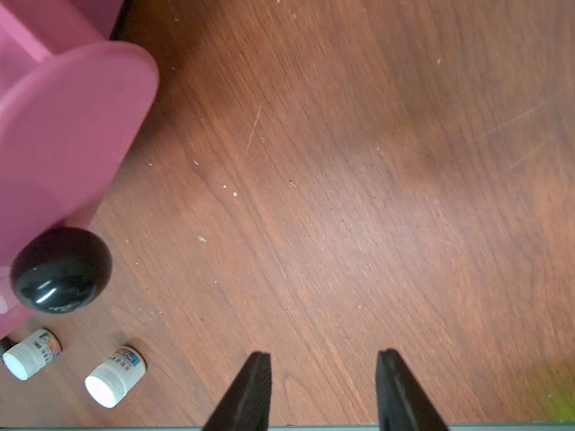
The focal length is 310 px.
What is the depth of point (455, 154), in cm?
13.4
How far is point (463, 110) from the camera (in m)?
0.127
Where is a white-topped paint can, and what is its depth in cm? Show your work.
Location: (112, 379)
Opposite edges: (102, 362), (129, 389)
Size in the image = √((129 - 102)² + (389 - 362)²) = 38 px
True size ≈ 3.2 cm
Distance from the camera = focal length · true size / size in the image = 310 · 3.2 / 38 = 26.1 cm
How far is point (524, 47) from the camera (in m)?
0.113
